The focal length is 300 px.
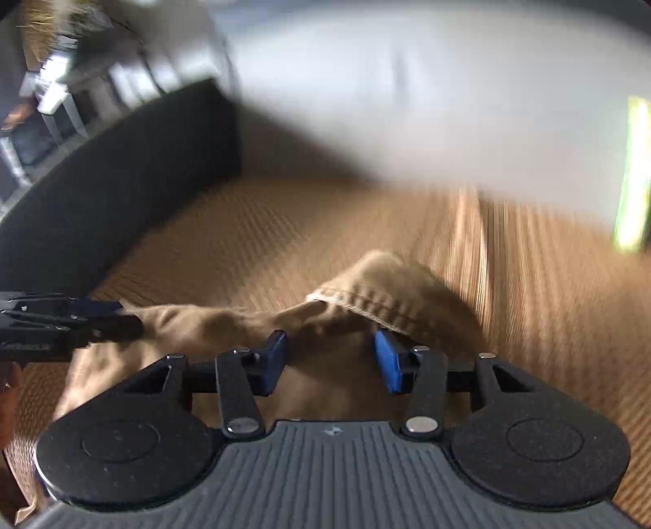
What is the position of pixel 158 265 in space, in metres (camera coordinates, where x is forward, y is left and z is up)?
(0.470, 0.297, 0.002)

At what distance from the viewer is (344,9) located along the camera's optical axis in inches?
14.60

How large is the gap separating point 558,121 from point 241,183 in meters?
0.633

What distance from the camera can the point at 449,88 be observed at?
0.377 metres

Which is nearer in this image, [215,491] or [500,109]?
[215,491]

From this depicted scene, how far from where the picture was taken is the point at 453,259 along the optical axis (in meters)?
0.361

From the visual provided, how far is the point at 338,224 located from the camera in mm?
470

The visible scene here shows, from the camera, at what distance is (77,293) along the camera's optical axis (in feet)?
1.317

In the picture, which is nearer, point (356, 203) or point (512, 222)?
point (512, 222)

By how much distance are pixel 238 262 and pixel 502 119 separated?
0.463 meters

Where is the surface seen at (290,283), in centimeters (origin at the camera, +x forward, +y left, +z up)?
(38.6, 4.8, -2.2)

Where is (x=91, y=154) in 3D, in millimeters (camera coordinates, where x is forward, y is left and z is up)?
(397, 435, 209)

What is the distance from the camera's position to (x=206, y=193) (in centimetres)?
61.2

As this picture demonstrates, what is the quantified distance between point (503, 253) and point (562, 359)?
0.177 meters

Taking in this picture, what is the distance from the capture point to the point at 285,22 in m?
0.425

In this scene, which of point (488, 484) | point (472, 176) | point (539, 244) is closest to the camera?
point (488, 484)

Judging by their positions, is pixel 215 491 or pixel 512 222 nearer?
pixel 215 491

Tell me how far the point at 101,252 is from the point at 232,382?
0.535 metres

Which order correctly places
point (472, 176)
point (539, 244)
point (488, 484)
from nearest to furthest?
point (488, 484) → point (539, 244) → point (472, 176)

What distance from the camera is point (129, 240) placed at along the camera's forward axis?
481 mm

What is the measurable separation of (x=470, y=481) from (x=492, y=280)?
317mm

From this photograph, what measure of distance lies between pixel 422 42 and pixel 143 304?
601 millimetres

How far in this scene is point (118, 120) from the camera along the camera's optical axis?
0.424 meters
